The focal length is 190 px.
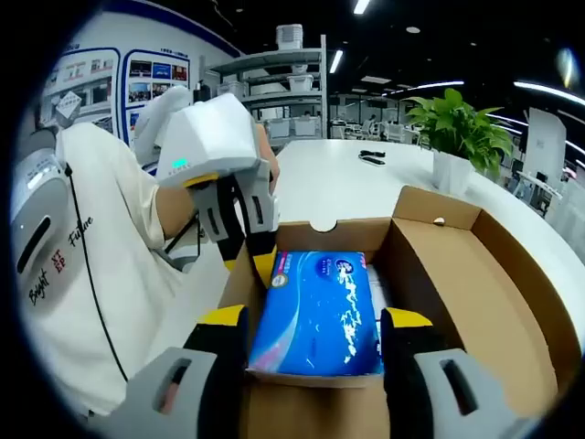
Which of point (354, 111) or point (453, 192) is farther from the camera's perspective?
point (354, 111)

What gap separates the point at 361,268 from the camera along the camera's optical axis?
0.185 metres

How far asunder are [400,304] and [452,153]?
51.8cm

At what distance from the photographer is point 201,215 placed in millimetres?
168

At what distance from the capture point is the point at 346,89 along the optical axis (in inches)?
174.04

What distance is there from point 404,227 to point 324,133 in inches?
84.74

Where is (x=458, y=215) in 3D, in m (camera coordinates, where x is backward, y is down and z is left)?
(-0.202, -0.010, -0.202)

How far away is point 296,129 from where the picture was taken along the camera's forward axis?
2.185m

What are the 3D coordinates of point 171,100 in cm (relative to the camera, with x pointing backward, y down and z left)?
(-8.5, -8.3, 9.3)

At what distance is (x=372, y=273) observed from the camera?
21.0cm

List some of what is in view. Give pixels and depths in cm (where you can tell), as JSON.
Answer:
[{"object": "green plant", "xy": [457, 133], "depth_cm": 37.5}, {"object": "broad white table", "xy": [366, 184], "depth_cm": 55.2}, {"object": "shoe box", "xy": [475, 274]}, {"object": "blue pack", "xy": [318, 315], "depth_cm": 13.9}]

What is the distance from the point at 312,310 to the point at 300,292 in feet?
0.072

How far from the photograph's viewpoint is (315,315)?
139 mm

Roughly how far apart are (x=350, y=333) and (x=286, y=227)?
12.1 cm

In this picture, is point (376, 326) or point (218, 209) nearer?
point (376, 326)

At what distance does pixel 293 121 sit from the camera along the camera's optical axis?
2135mm

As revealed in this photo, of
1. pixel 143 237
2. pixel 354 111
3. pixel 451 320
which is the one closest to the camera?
pixel 451 320

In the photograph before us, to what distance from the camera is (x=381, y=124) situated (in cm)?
464.1
